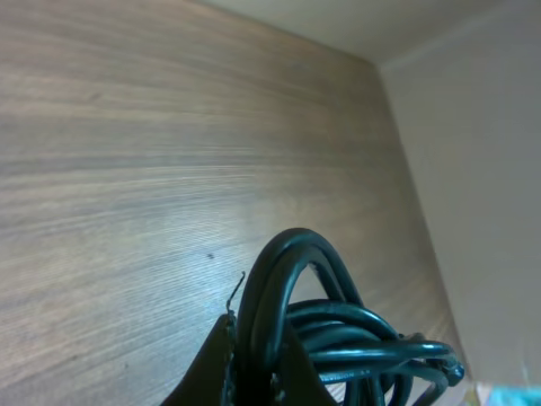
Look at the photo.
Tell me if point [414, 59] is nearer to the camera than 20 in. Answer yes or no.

no

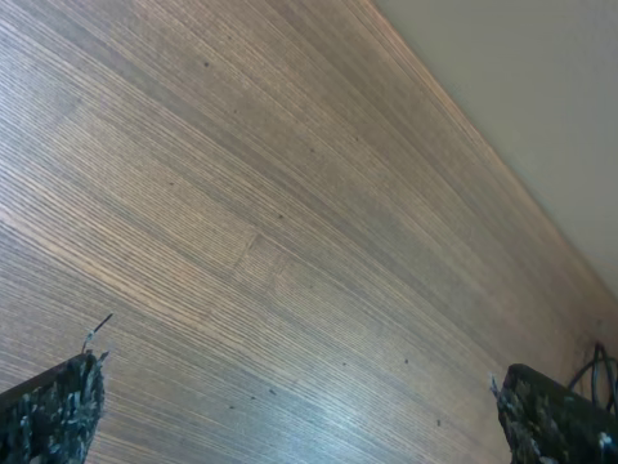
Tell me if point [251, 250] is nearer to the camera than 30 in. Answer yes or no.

yes

